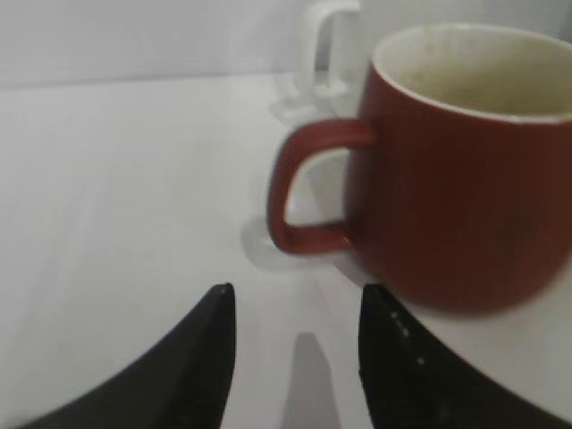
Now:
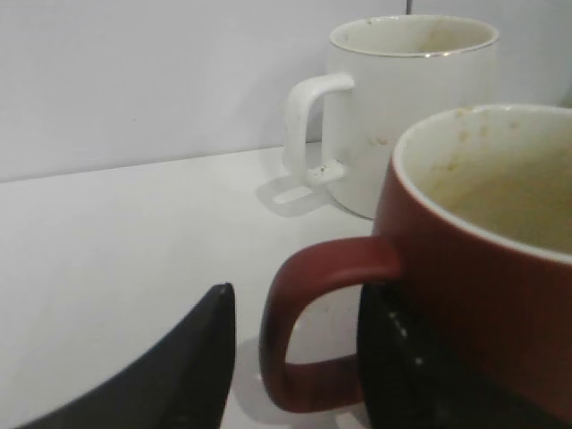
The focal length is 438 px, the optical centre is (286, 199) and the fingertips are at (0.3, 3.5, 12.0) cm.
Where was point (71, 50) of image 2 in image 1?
out of view
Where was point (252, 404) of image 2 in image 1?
[260, 258]
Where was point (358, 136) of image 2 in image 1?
[361, 55]
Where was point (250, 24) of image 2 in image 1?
out of view
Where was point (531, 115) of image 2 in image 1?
[483, 34]
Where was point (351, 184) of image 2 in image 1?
[351, 100]
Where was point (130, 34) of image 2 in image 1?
out of view
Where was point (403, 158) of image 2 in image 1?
[381, 59]
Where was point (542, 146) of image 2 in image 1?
[494, 59]
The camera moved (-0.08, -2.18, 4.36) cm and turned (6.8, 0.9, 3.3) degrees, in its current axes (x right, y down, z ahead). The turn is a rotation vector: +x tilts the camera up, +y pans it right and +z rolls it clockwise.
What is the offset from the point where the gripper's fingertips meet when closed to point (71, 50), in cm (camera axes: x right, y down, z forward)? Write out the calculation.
In image 1: out of view, so can't triangulate
Depth by eye ≈ 25.5 cm
Right of the camera ≈ -12.3 cm
Down from the camera ≈ -8.6 cm
From the fingertips = (right, down, depth) - fingertips = (-12.3, -8.6, 25.5) - (0.3, 3.5, 12.0) = (-12.6, -12.1, 13.5) cm
Would closing now pinch that exact spot? no
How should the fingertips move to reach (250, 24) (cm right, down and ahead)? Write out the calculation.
In image 1: out of view, so can't triangulate
Depth by eye ≈ 26.6 cm
Right of the camera ≈ -2.1 cm
Down from the camera ≈ -10.5 cm
From the fingertips = (right, down, depth) - fingertips = (-2.1, -10.5, 26.6) - (0.3, 3.5, 12.0) = (-2.4, -14.0, 14.6) cm
Would closing now pinch that exact spot? no
